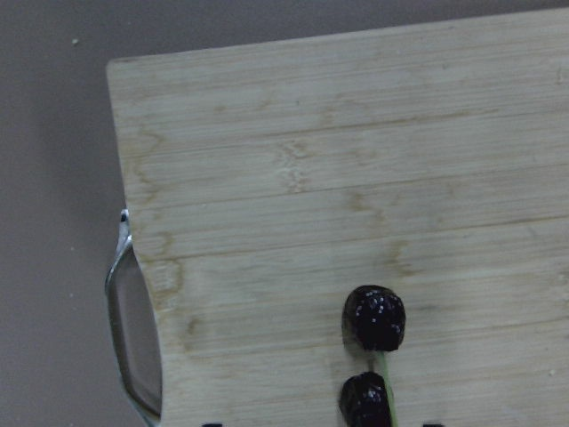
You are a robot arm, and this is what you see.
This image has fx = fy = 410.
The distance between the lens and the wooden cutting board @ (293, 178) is 18.2 centimetres.
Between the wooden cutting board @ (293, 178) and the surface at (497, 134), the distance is 9.2 centimetres.
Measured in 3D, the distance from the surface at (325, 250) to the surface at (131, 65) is 11.7 centimetres.
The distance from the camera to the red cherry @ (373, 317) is 17.4 centimetres.
